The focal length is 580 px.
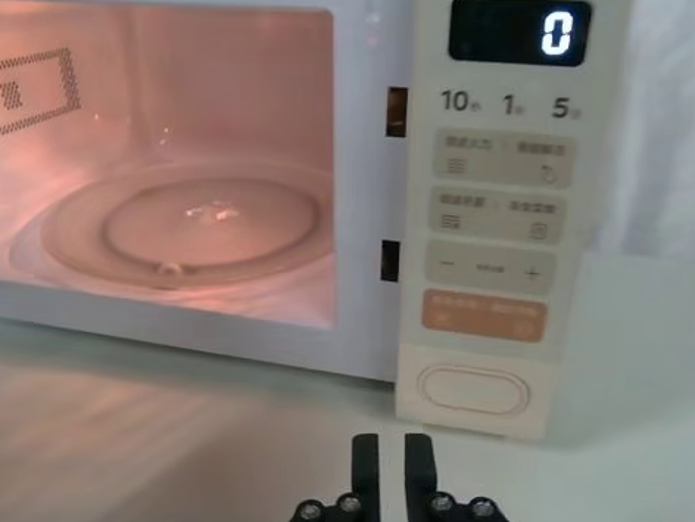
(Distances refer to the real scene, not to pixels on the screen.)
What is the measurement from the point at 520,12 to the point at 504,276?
0.11 meters

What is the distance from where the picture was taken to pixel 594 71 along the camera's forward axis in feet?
0.72

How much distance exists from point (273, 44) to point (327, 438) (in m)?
0.39

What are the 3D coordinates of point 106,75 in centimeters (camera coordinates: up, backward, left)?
(17.9, -56.0, 23.2)

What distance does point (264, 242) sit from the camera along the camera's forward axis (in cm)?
42.7

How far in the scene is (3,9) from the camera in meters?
0.44

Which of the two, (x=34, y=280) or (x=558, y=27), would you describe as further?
(x=34, y=280)

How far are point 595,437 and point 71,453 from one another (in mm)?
292

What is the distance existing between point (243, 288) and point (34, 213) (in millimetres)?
212

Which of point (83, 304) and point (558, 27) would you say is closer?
point (558, 27)

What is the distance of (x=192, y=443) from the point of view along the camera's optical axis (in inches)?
12.74

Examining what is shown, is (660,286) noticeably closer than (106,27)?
Yes

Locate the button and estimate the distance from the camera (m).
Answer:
[476, 390], 0.299 m

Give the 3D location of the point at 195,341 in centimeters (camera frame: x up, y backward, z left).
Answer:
(-5.1, -36.9, 9.6)

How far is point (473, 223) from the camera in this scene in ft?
0.84

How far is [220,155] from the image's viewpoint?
0.60m

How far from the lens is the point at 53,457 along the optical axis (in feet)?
1.03

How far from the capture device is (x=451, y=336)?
288 millimetres
